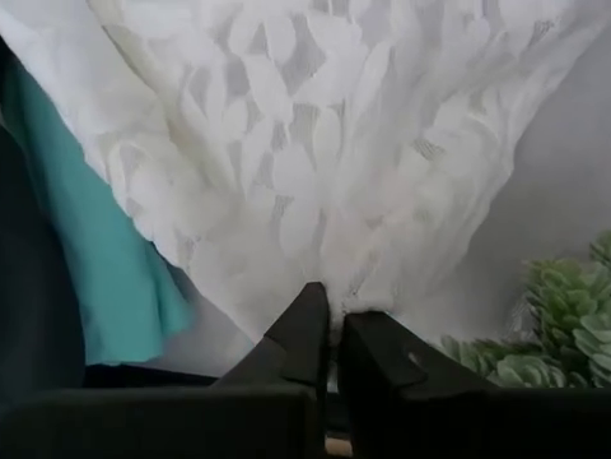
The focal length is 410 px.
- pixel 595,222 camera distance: 20.0 centimetres
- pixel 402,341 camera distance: 7.3 centimetres
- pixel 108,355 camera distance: 23.1 centimetres
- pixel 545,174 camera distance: 19.8 centimetres
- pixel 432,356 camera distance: 6.7 centimetres
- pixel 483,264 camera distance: 21.9 centimetres
